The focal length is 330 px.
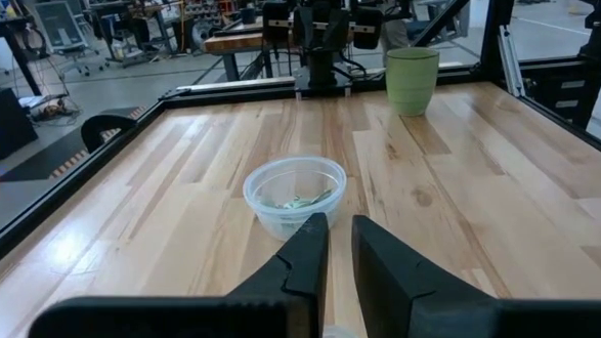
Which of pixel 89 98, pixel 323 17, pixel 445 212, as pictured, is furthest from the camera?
pixel 89 98

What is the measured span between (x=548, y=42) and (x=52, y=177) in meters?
4.189

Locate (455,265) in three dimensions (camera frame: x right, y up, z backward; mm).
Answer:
(140, -87, -291)

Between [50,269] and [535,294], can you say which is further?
[50,269]

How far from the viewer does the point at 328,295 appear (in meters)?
0.282

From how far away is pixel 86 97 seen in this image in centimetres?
357.4

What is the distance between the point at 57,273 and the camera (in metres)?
0.348

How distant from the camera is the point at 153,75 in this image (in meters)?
4.109

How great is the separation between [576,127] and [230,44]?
1290 mm

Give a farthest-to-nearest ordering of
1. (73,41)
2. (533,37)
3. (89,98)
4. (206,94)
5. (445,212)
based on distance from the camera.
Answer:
(73,41), (89,98), (533,37), (206,94), (445,212)

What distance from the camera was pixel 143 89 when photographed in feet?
11.771

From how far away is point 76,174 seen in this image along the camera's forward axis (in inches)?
20.40

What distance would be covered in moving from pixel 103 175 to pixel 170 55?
483.1cm

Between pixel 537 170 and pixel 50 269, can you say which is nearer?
pixel 50 269

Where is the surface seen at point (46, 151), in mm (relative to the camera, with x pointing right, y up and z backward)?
(-2037, 143, -2717)

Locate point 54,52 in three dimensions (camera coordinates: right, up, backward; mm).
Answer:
(-2874, 1359, -3978)

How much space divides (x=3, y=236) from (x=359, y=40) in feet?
1.802

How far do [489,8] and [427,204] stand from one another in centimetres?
51.0

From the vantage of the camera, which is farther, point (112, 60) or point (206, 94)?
point (112, 60)

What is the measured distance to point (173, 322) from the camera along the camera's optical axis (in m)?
0.036

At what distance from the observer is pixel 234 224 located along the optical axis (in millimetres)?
383

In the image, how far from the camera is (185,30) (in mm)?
4392

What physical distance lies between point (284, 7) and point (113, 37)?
4762 millimetres
